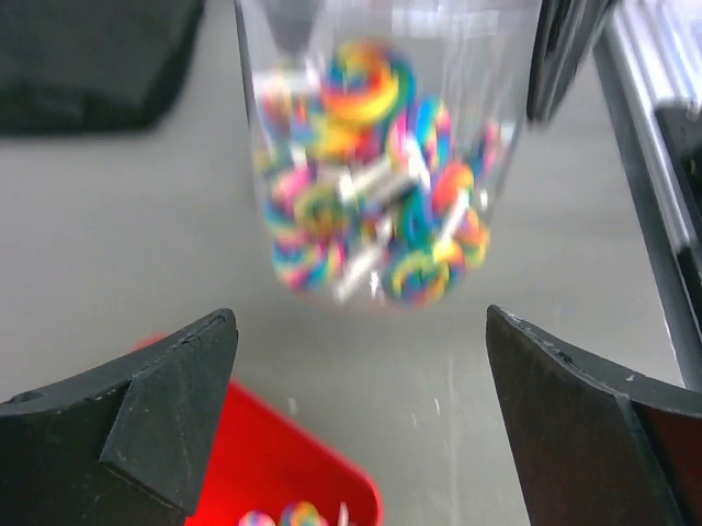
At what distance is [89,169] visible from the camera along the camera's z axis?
413 millimetres

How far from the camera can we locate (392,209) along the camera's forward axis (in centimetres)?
11.7

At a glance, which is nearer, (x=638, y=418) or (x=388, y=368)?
(x=638, y=418)

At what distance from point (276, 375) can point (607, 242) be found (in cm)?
31.6

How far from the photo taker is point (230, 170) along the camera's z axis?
1.370 feet

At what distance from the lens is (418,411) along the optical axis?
1.038ft

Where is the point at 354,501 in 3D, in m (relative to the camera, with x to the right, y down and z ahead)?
(-0.001, 0.144, 0.257)

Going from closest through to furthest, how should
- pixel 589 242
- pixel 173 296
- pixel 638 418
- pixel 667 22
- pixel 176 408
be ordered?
pixel 638 418 → pixel 176 408 → pixel 173 296 → pixel 589 242 → pixel 667 22

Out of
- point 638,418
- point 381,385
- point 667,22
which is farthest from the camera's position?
point 667,22

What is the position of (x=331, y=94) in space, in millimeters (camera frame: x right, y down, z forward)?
(-6, -40, 102)

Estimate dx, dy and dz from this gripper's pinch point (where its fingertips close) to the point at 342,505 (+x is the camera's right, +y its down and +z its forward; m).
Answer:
(-0.009, 0.130, 0.113)

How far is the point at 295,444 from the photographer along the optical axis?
0.979ft

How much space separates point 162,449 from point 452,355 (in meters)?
0.271

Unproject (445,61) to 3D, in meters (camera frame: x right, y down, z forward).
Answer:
(0.021, -0.047, 0.099)

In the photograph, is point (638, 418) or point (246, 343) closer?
point (638, 418)

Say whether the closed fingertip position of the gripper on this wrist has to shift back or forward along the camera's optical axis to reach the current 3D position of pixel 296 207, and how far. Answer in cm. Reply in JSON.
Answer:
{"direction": "back", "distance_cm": 2.4}

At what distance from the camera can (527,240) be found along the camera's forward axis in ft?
1.280

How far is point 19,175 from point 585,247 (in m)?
0.538

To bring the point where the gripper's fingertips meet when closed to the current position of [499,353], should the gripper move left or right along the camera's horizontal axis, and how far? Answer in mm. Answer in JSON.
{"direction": "right", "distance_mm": 44}

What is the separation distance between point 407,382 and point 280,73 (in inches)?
10.44

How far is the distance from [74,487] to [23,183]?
0.446 m

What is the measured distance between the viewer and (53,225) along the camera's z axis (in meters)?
0.383

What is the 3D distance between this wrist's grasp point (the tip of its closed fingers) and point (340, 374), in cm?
19.1

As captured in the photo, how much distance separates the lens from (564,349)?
0.339 feet

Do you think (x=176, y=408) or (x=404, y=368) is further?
(x=404, y=368)

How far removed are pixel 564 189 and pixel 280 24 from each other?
388 mm

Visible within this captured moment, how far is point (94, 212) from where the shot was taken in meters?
0.390
